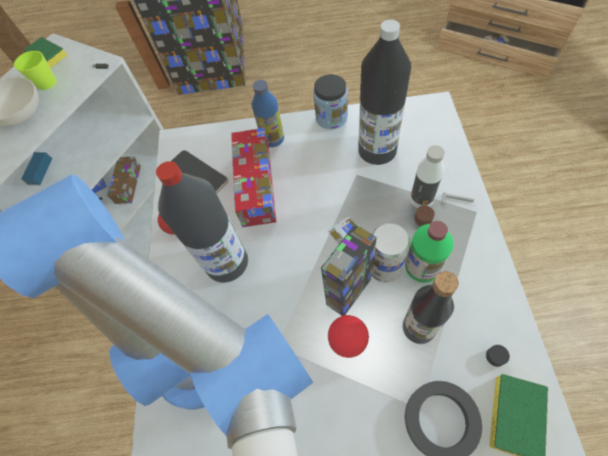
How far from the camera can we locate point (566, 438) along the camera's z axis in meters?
0.633

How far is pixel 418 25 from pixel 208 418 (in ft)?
8.179

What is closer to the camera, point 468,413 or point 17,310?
point 468,413

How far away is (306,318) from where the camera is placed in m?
0.759

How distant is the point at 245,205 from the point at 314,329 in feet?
0.887

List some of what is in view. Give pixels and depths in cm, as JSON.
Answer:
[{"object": "jar", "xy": [330, 101], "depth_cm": 88.5}, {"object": "sponge", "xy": [519, 418], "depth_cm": 62.5}, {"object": "bottle", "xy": [428, 252], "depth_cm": 67.4}]

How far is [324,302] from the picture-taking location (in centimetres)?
77.1

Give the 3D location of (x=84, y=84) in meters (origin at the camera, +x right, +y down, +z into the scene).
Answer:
(-0.684, -0.448, 1.306)

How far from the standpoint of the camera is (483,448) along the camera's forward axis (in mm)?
638

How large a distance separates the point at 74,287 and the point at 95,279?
28mm

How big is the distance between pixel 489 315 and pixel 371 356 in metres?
0.225

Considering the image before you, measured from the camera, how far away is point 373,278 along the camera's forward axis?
78.3 centimetres

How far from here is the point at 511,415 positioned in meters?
0.628

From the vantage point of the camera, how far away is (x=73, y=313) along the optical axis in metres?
1.794

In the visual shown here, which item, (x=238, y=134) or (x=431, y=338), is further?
(x=238, y=134)

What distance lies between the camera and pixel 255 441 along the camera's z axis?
41.6cm

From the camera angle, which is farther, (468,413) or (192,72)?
(192,72)

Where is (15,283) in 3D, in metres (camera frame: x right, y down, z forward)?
(-0.296, 0.057, 0.433)
